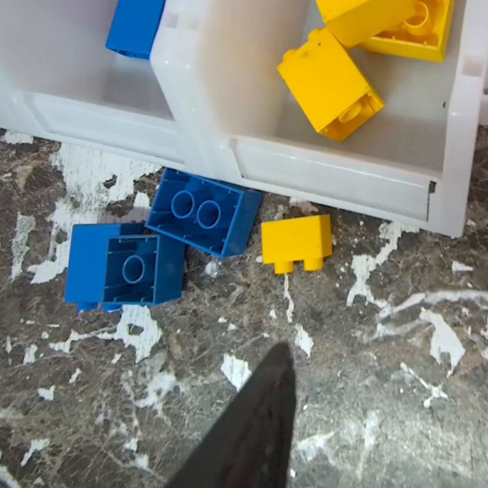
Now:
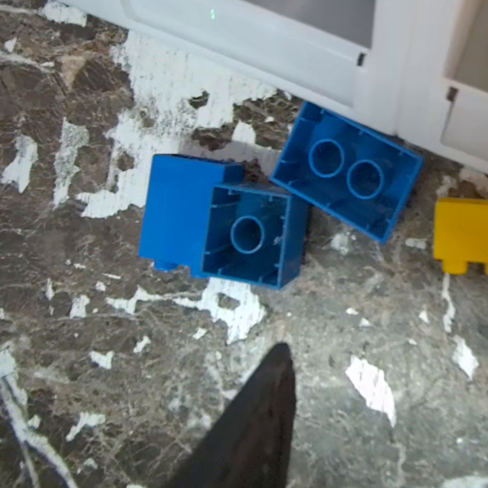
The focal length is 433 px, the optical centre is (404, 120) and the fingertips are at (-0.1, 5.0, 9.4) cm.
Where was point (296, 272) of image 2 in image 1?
[178, 295]
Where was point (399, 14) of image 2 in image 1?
[179, 103]
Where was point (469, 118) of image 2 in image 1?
[251, 157]
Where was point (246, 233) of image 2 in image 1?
[133, 268]
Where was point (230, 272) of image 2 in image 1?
[121, 299]
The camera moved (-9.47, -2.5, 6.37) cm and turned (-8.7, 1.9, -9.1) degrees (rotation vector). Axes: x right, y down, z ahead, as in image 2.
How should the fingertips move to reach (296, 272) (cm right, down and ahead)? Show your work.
Same point in image 1: (178, 295)
Lens distortion: small
Corrected for the turn = (178, 295) rotated by (8.7, -1.9, 9.1) degrees = (150, 188)
Parallax in x = 150 - 296 = -146 px
Pixels from centre = 150 - 404 = -254 px
Depth = (focal length * move right - pixels from centre * move ahead) / parallax = (433 * (-9.47) - (-254) * 6.37) / (-146) = (-4100.51 - (-1617.98)) / (-146) = -2482.53 / (-146) = 17.0 cm
Right of the camera ~ -4.3 cm
Down from the camera ~ 5.6 cm
Offset = (right, down, depth) - fingertips = (-4.3, 5.6, 17.0) - (-0.1, 5.0, 9.4) = (-4.2, 0.6, 7.6) cm
Would closing now pinch that exact spot? no
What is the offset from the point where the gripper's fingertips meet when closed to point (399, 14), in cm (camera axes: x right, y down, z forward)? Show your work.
Same point in image 1: (179, 103)
Lens distortion: small
Corrected for the turn = (179, 103) rotated by (8.7, -1.9, 9.1) degrees = (166, -3)
Parallax in x = 166 - 399 = -233 px
Pixels from centre = 166 - 404 = -238 px
Depth = (focal length * move right - pixels from centre * move ahead) / parallax = (433 * (-9.47) - (-238) * 6.37) / (-233) = (-4100.51 - (-1516.06)) / (-233) = -2584.45 / (-233) = 11.1 cm
Right of the camera ~ -0.1 cm
Down from the camera ~ -2.5 cm
Offset = (right, down, depth) - fingertips = (-0.1, -2.5, 11.1) - (-0.1, 5.0, 9.4) = (0.0, -7.5, 1.7) cm
Would closing now pinch that exact spot? no
